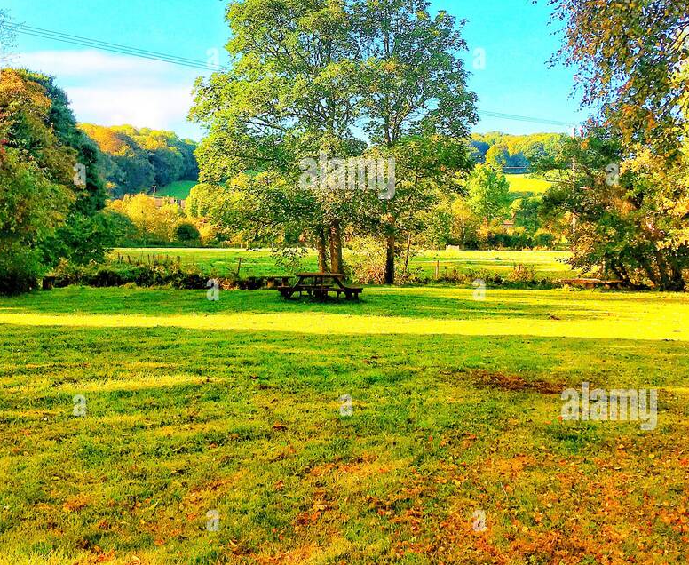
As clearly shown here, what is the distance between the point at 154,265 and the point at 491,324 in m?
16.9

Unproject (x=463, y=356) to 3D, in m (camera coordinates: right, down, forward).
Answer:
(2.28, 1.38, 11.64)

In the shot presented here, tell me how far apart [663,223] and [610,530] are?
26.4 m

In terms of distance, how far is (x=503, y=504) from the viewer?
17.4 ft

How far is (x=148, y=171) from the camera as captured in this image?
236 feet

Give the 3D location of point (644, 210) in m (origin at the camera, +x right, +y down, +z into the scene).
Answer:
(13.02, -3.19, 25.67)

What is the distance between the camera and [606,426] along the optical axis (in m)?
7.55

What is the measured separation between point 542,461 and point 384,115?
23.2 m

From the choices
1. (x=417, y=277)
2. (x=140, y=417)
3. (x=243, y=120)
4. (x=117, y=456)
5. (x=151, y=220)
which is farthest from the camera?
(x=151, y=220)

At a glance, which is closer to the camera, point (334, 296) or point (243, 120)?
point (334, 296)

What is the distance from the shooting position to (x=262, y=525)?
190 inches

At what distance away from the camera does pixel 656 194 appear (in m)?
26.1

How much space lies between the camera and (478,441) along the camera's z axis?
6.91 metres

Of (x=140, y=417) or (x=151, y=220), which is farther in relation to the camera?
(x=151, y=220)

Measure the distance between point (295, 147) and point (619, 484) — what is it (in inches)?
878

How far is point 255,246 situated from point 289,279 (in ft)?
15.7

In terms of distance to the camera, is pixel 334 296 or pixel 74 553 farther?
pixel 334 296

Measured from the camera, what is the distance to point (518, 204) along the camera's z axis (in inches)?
2010

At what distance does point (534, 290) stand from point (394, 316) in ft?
50.3

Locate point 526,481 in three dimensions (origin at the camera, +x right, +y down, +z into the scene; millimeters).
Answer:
(1706, 1838, 5811)

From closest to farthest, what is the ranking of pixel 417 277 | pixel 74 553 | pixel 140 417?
pixel 74 553 → pixel 140 417 → pixel 417 277

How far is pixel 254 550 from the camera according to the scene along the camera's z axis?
14.6 ft

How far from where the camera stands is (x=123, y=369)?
10.1 m
